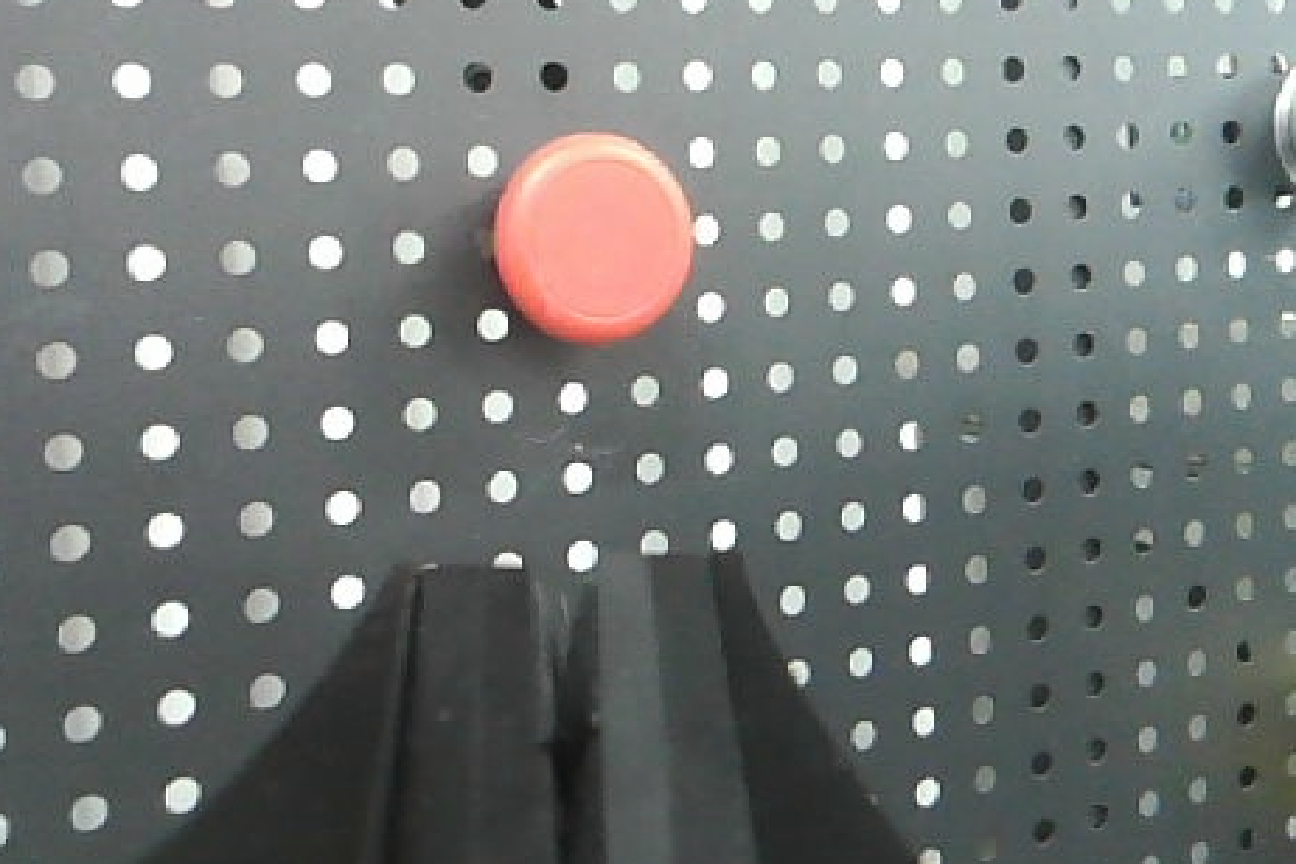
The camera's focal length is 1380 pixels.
A gripper closing on the round red push button at pixel (596, 214) needs an opening of about 4 centimetres.
Looking through the camera, the round red push button at pixel (596, 214) is about 25 centimetres away.
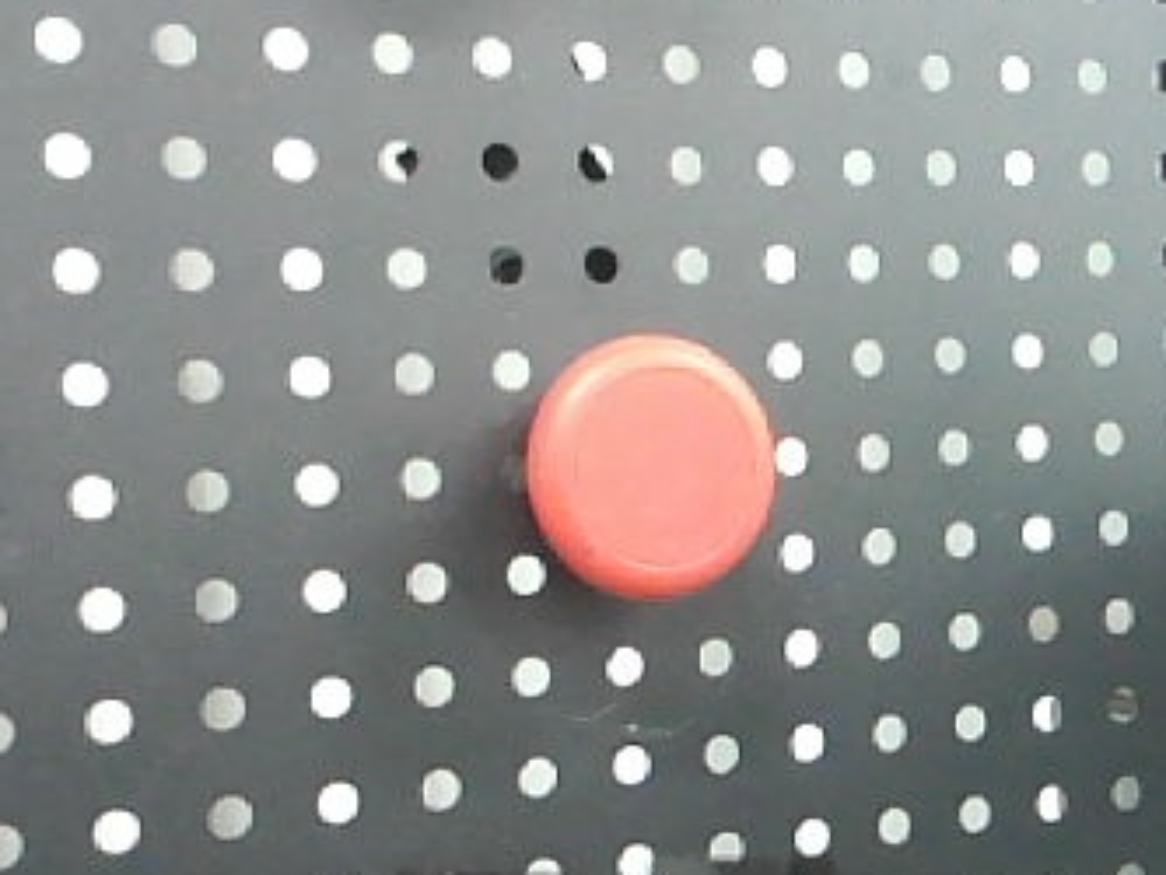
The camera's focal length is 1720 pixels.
Looking through the camera, the round red push button at pixel (649, 446) is about 25 centimetres away.
